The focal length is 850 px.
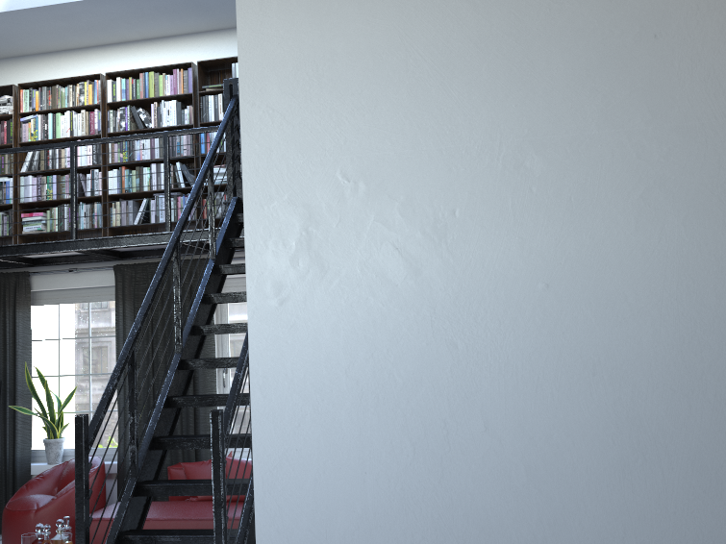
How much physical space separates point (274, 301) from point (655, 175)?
124 centimetres

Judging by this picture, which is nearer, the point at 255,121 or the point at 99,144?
the point at 255,121

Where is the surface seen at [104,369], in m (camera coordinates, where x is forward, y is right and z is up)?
(7.94, -2.42, -0.91)

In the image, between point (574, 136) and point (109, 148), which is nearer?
point (574, 136)

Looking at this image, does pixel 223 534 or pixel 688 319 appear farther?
pixel 223 534

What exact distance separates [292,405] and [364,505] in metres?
0.38

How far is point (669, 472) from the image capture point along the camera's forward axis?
252 cm

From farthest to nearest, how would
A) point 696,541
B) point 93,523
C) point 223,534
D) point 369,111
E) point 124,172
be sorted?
point 124,172
point 93,523
point 223,534
point 369,111
point 696,541

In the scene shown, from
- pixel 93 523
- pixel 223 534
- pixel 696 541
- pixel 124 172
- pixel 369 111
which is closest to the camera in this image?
pixel 696 541

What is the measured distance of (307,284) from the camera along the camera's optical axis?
2.75 metres

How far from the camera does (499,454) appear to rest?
2606 millimetres

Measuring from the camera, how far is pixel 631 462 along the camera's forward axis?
8.33ft

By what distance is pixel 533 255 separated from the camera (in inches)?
103

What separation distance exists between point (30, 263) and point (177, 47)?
245 centimetres

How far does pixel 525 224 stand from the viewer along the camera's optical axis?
2.64 metres

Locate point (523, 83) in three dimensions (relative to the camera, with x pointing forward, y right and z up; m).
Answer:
(2.67, 0.50, 0.59)

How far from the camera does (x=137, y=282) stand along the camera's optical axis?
7.66 meters

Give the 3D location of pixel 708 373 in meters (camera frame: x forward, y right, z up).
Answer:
(2.52, 0.99, -0.29)

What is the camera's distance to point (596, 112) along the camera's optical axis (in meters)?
2.62

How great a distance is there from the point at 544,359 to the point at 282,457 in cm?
87

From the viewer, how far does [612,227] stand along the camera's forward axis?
259cm

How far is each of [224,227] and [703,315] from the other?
322 cm

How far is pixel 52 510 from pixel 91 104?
11.7 feet
